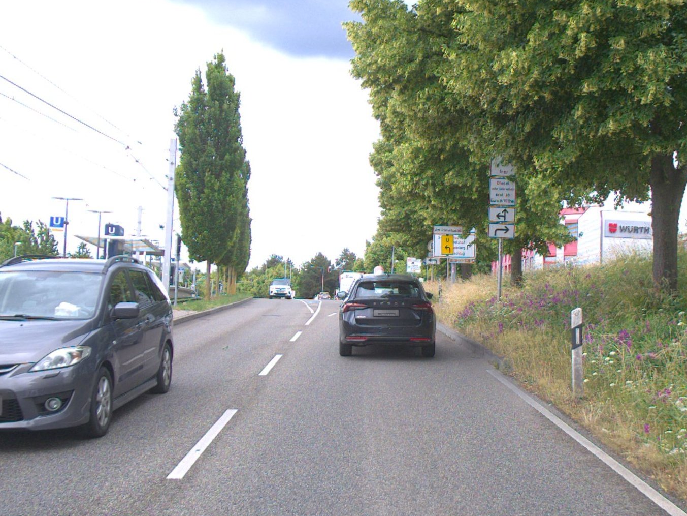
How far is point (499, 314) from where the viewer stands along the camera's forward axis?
1647 cm

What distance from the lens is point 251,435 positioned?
25.2 ft

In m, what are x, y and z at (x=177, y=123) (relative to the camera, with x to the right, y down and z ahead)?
(-8.58, -6.60, 43.00)

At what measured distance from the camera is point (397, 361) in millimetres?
14147

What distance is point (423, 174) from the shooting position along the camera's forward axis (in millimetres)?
27012

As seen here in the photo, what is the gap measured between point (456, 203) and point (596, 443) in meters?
20.0

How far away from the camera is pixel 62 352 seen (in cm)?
773

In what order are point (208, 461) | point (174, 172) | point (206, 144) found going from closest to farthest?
point (208, 461), point (174, 172), point (206, 144)

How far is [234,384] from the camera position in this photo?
11.1 meters

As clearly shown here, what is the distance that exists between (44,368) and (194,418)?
1.72 m

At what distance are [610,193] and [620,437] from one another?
10175 millimetres

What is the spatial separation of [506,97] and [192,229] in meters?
32.0

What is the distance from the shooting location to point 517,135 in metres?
12.8

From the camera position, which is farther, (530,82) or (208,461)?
(530,82)

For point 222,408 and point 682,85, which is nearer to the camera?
point 222,408

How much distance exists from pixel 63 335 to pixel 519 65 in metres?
6.61

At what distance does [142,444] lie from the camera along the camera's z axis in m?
7.36

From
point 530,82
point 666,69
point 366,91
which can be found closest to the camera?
point 666,69

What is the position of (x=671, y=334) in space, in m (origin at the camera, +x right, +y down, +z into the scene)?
(4.47, 0.99, 10.99)

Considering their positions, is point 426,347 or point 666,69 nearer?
point 666,69

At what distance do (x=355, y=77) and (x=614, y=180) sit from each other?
228 inches

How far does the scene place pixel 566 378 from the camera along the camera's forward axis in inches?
456

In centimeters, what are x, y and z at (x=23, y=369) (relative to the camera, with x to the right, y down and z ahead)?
(-294, 98, 768)
